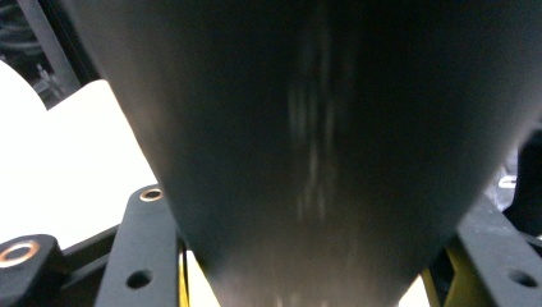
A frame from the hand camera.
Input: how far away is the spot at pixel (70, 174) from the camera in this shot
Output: The spot at pixel (70, 174) has a depth from the camera of 36.4 cm.
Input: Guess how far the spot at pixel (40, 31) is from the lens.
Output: The distance from the camera to the spot at pixel (40, 31) is 116.9 cm.
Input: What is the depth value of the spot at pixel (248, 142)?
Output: The camera sees the spot at pixel (248, 142) at a depth of 4.3 cm.
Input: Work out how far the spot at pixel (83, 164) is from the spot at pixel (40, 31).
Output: The actual distance between the spot at pixel (83, 164) and the spot at pixel (40, 31) is close to 119.6 cm.
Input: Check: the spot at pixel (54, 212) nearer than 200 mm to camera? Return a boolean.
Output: false
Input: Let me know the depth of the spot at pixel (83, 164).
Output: The z-distance from the camera to the spot at pixel (83, 164) is 38.0 cm.
